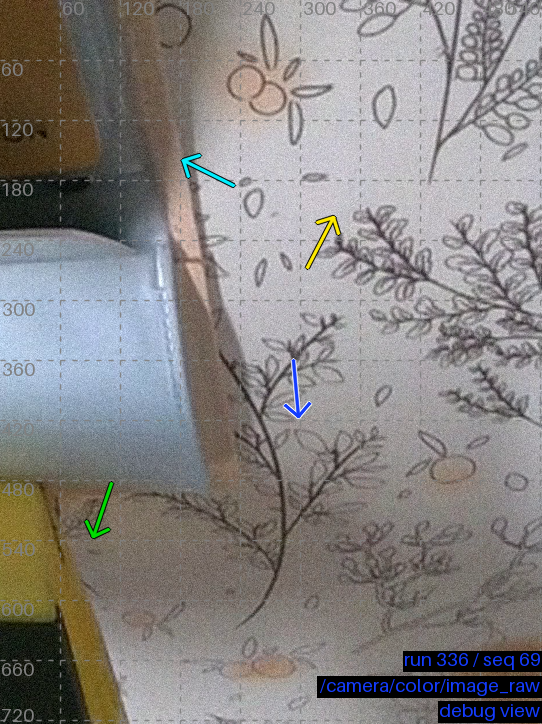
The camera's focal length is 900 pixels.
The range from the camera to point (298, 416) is 16.8 cm.
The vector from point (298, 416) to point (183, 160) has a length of 6.1 cm.
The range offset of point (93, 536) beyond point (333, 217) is 6.5 cm.
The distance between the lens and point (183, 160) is 12.3 cm.
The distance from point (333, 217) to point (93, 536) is 9.9 cm.
